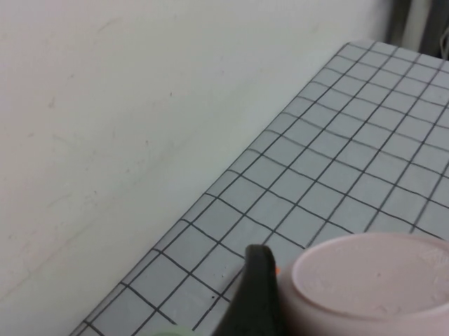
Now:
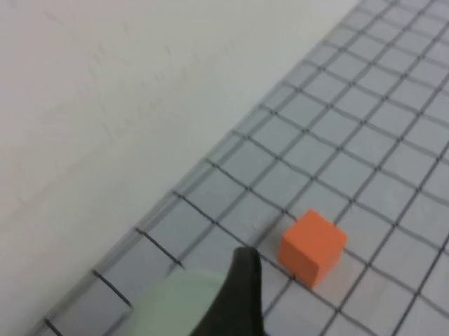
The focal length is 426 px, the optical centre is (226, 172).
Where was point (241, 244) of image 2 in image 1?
[212, 292]
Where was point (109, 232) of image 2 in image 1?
[95, 287]
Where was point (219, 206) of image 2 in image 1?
[192, 259]
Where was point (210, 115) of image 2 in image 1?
[183, 179]
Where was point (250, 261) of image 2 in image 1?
on the gripper
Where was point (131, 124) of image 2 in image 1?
[114, 195]
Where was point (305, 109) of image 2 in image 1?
[268, 168]
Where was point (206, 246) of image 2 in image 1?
[181, 295]
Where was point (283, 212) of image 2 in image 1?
hidden
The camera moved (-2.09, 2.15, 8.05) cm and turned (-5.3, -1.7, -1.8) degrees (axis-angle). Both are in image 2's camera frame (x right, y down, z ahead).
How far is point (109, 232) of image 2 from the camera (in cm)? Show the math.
Same point in image 1: (95, 287)
Lens distortion: small
Without the rotation = (95, 287) rotated by (5.3, 1.7, 1.8) degrees = (108, 241)
Parallax in y = 241 - 232 = 9 px, too small to triangulate
Depth ≈ 43.0 cm
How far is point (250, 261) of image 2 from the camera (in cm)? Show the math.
Same point in image 1: it moves with the camera, so can't triangulate
Depth ≈ 10.3 cm
